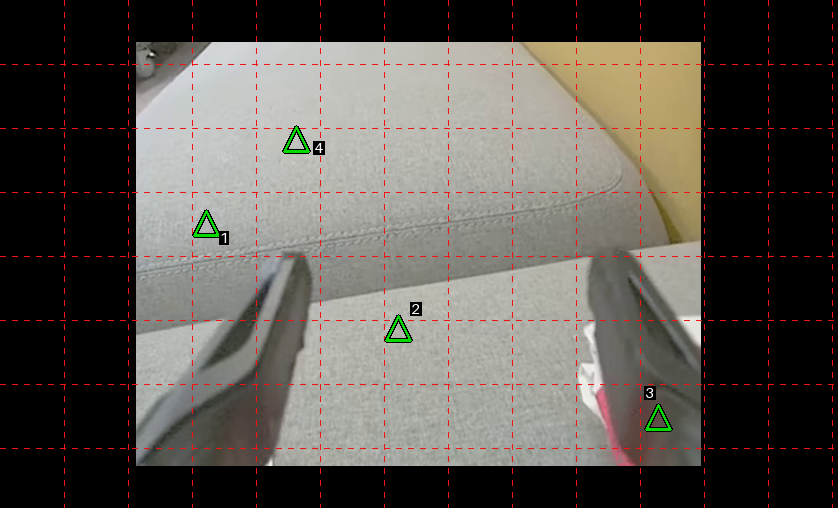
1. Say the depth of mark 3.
0.079 m
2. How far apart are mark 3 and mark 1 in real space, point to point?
0.507 m
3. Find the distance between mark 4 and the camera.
0.632 m
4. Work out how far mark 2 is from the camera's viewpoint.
0.341 m
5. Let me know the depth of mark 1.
0.546 m
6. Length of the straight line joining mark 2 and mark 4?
0.340 m
